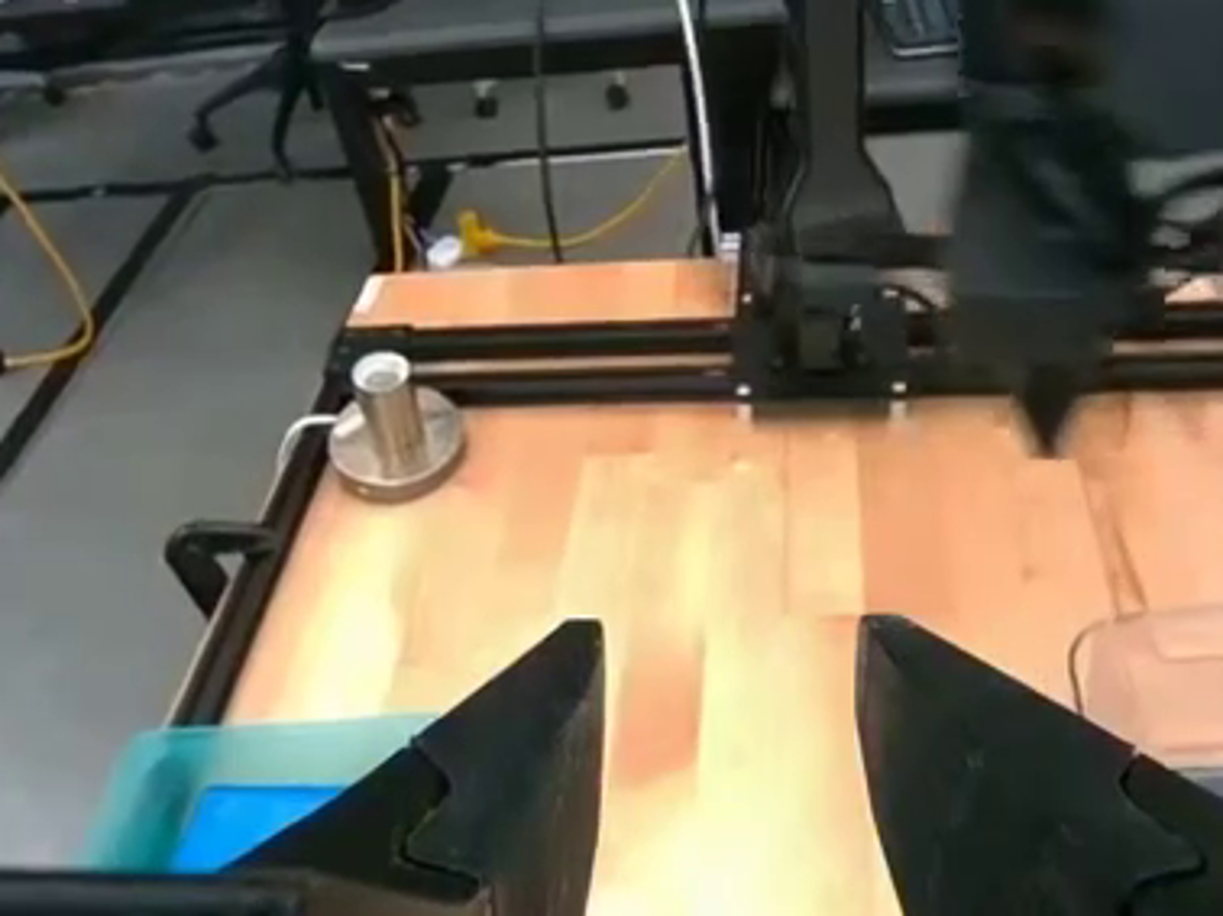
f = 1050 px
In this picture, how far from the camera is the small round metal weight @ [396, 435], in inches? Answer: 29.4 in, roughly.
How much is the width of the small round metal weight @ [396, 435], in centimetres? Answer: Roughly 9.9 cm.
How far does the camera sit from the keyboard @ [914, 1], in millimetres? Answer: The depth is 993 mm.
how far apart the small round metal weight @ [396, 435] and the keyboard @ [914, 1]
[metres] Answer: 0.662 m or so.
